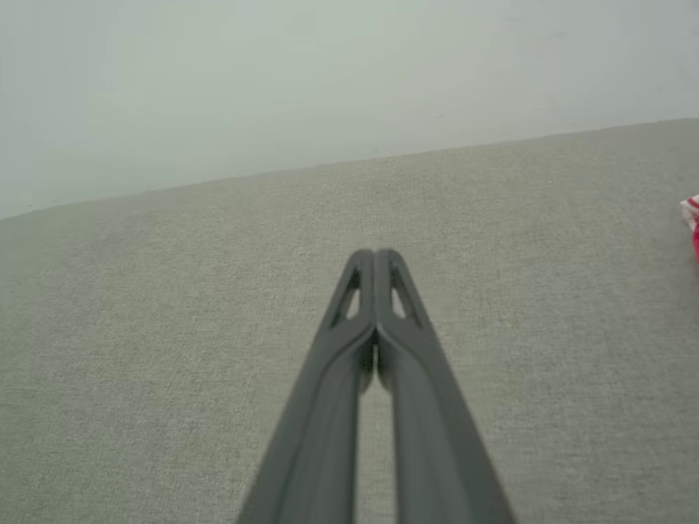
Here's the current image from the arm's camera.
Q1. Verify: the surface at column 281, row 262 has smaller depth from the camera than the surface at column 667, row 488. Answer in JSON.
A1. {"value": false}

Q2. Where along the depth axis is the surface at column 660, row 186, counting from the camera (centimeters)? Answer in JSON.
A2. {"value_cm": 33.6}

Q3. Estimate depth: the surface at column 511, row 345. Answer in centimeters. Answer in JSON.
A3. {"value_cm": 25.3}

